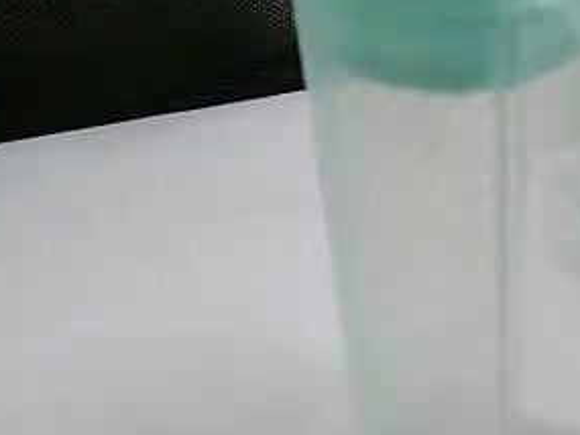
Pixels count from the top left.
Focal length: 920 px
Checking the spot at (141,427) against the spot at (296,159), the one with less depth is the spot at (141,427).
The depth of the spot at (261,153) is 43 cm.
A string stretched from the spot at (296,159) to the spot at (196,253) would measure 7 cm.
The range from the camera to the spot at (271,366) is 33 cm.
Looking through the camera, the spot at (94,364) is about 35 cm away.
The range from the camera to the spot at (70,226) is 42 cm.
From where the picture was taken, the spot at (196,253) is about 39 cm away.
